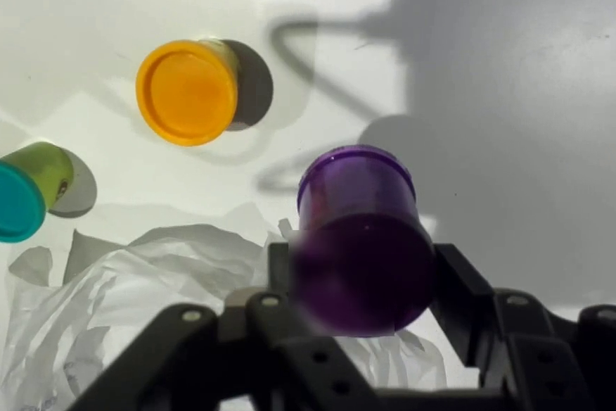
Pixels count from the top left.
- Were the green cup seen at (12,186) swapped with the purple cup seen at (362,255), would the green cup seen at (12,186) move toward the left side of the frame?
- no
- To spot the plastic bag seen at (78,320) near the beginning of an edge-to-edge sweep of the photo, should the sweep begin at the left or right edge?
- left
- If the two were slid sideways, each keeping its distance from the camera, until they overlapped in the picture, which of the green cup seen at (12,186) or the purple cup seen at (362,255) would be partly hidden?
- the green cup
- If the green cup seen at (12,186) were exchanged with the purple cup seen at (362,255), would the green cup seen at (12,186) have to travel rightward in the camera's view?
- yes
- With y growing downward, would a filter keeping objects whose y is greater than the y of the green cup seen at (12,186) keep the purple cup seen at (362,255)?
- yes
- Should the operator aim the camera further right or left to push the plastic bag seen at (78,320) out of the frame sooner?
- right
